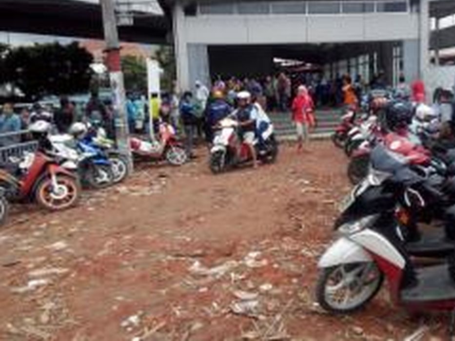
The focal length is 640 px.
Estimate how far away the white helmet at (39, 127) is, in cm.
944.5
